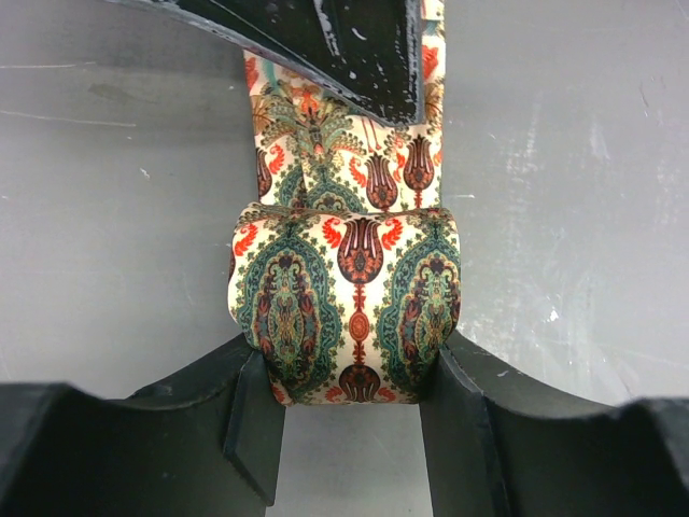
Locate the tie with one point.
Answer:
[345,312]

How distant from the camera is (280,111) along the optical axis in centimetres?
14.3

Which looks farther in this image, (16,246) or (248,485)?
(16,246)

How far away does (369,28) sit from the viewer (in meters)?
0.109

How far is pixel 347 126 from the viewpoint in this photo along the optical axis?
0.460 ft

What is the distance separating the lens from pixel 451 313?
0.336 feet

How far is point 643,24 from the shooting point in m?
0.151

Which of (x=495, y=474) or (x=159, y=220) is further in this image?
(x=159, y=220)

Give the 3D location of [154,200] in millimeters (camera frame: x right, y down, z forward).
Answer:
(-71, -21, 153)

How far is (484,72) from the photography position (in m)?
0.152

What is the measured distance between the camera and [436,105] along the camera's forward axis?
143mm

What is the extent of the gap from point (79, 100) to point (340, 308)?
13.0 centimetres

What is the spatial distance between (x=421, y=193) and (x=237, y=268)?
0.236ft

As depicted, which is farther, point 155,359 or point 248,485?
point 155,359

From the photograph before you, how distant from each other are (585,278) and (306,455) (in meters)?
0.120

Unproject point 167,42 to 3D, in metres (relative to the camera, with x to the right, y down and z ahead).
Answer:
(-0.067, -0.079, 0.152)

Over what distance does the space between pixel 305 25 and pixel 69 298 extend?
126mm

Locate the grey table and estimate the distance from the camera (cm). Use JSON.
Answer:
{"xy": [571, 215], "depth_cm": 15.2}

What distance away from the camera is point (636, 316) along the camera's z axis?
0.151 metres
